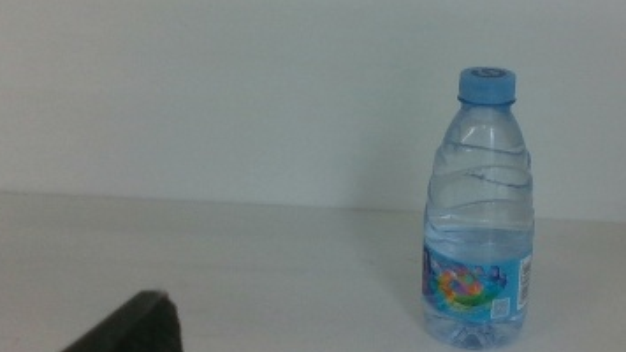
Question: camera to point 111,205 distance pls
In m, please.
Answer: About 0.694 m from the camera.

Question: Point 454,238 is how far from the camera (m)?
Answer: Roughly 0.462 m.

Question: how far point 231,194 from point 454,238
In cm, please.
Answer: Looks like 28.4 cm.

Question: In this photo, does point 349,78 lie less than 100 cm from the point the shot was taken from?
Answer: yes

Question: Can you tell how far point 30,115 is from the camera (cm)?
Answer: 70.2 cm from the camera.

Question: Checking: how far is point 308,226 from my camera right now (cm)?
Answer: Close to 65.1 cm.

